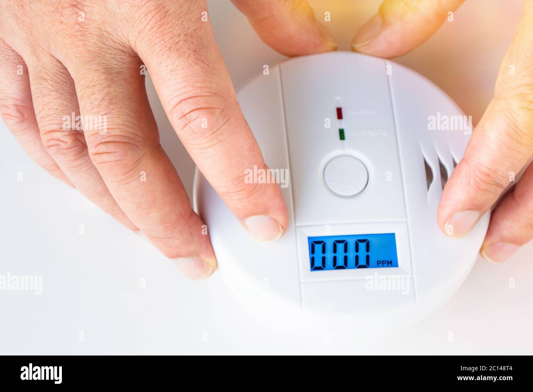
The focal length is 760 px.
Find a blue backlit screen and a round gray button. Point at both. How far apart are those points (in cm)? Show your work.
Blue backlit screen: at (352, 251), depth: about 26.7 cm
Round gray button: at (346, 175), depth: about 27.3 cm
Offset in the image plane: about 2.7 cm
Depth offset = 27.3 - 26.7 = 0.6 cm
Total distance = sqrt(offset in the image plane^2 + depth offset^2) = sqrt(2.7^2 + 0.6^2) = 2.8 cm
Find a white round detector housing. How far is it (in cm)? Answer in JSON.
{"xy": [349, 190], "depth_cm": 27.3}
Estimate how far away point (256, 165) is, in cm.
25.0
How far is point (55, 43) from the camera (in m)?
0.265
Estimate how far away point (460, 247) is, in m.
0.267
